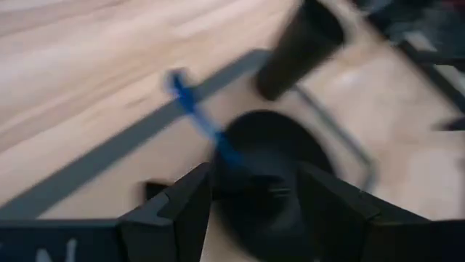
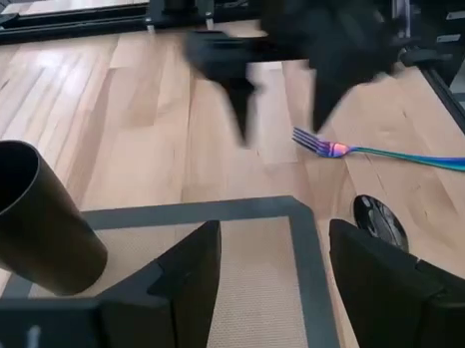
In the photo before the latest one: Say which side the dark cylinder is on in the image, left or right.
right
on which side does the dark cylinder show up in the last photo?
left
